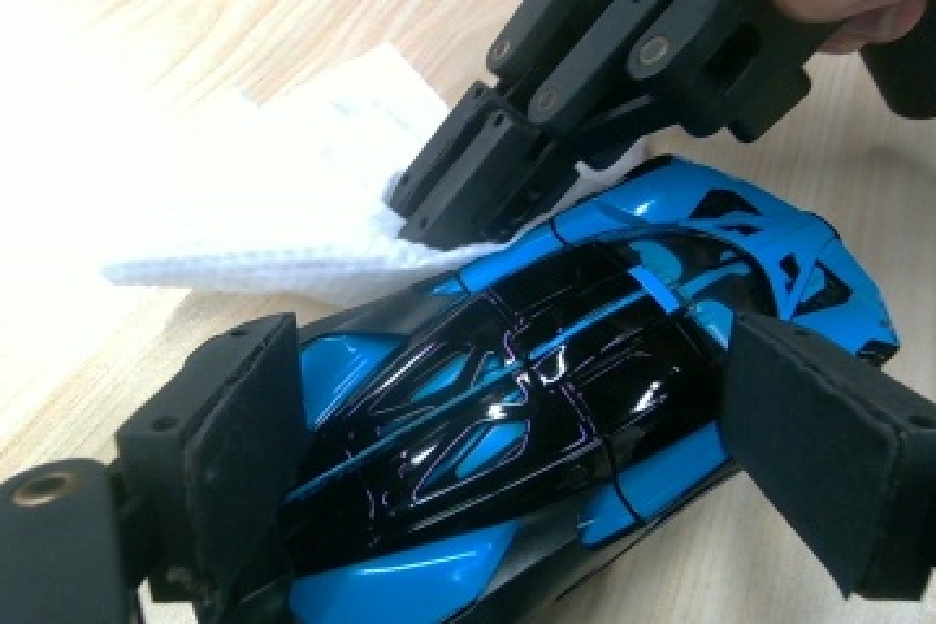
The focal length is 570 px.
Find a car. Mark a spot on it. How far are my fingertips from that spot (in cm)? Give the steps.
Where the fingertips would meet: pixel (506, 349), depth ≈ 11.4 cm
Car: pixel (513, 388), depth ≈ 9.6 cm
Ahead = object depth - fingertip depth = 9.6 - 11.4 = -1.8 cm
Right of the fingertips ≈ 0.0 cm
Down from the fingertips ≈ 0.6 cm
Distance = sqrt(ahead^2 + right^2 + down^2) = sqrt((-1.8)^2 + 0.0^2 + 0.6^2) = 1.9 cm
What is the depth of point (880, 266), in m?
0.152
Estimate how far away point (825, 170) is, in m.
0.172
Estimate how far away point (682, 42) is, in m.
0.090
